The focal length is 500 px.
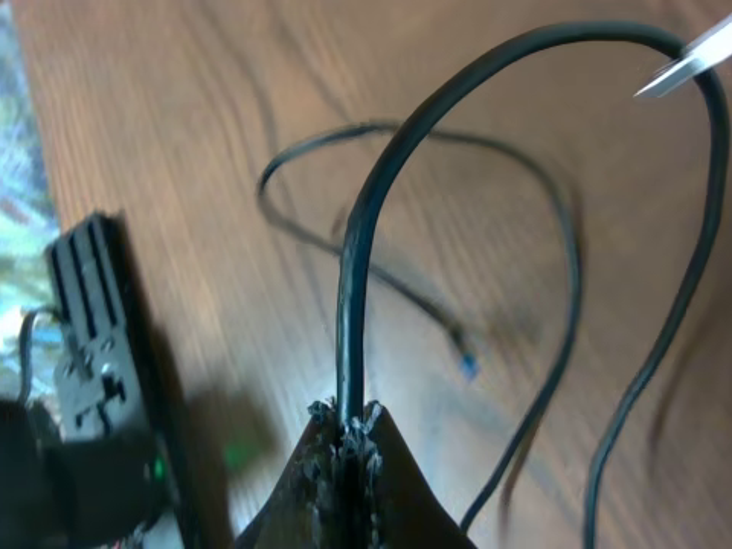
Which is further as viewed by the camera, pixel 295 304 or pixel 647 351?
pixel 295 304

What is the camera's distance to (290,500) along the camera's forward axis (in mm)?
63

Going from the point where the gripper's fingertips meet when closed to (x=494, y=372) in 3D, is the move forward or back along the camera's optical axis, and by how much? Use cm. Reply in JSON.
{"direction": "forward", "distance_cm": 17.7}

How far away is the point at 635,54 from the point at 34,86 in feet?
1.714

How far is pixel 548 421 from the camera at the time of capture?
25.8cm

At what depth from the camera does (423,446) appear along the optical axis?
275mm

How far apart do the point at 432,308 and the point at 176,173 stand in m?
0.231

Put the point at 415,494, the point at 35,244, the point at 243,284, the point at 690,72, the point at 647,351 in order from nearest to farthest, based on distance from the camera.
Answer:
1. the point at 415,494
2. the point at 647,351
3. the point at 690,72
4. the point at 243,284
5. the point at 35,244

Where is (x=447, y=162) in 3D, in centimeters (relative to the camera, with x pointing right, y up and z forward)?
(5.0, 6.9, 30.9)

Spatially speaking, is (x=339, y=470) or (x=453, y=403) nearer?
(x=339, y=470)

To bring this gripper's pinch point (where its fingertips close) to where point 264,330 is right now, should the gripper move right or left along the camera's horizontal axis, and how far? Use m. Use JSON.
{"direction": "left", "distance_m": 0.062}

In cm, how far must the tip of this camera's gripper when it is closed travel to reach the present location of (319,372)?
21.3

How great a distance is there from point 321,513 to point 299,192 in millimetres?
294

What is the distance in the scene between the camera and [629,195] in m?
0.270

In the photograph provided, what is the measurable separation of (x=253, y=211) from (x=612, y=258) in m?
0.228

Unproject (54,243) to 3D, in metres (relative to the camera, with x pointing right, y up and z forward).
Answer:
(-0.250, 0.025, 0.382)

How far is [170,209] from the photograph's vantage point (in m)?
0.375

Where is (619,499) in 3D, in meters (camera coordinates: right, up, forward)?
(0.121, -0.107, 0.241)

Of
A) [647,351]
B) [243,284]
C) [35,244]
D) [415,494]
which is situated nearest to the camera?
[415,494]

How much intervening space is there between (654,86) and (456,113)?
0.108 metres

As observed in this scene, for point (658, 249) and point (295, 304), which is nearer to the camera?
point (658, 249)

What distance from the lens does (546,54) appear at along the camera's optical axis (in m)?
0.303

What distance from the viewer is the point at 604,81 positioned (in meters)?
0.288

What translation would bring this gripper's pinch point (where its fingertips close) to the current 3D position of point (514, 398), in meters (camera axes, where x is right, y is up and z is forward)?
(0.084, -0.031, 0.171)

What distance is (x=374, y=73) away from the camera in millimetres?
341

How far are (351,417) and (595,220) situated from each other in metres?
0.230

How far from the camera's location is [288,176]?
0.345 m
